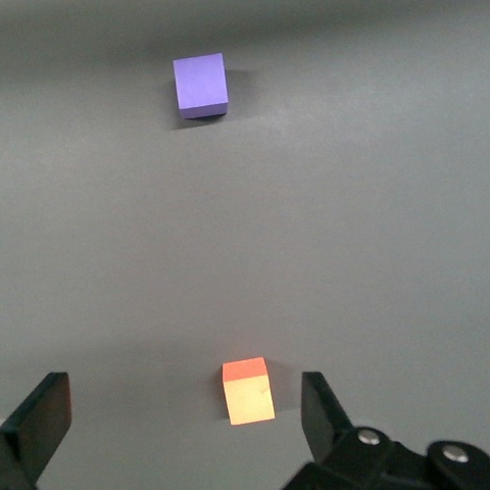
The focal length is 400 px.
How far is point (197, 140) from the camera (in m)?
0.549
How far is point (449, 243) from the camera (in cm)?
55.0
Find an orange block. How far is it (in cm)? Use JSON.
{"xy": [247, 389], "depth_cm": 52.9}
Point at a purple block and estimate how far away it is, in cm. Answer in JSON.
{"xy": [199, 84], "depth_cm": 48.2}
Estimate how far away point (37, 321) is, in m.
0.588
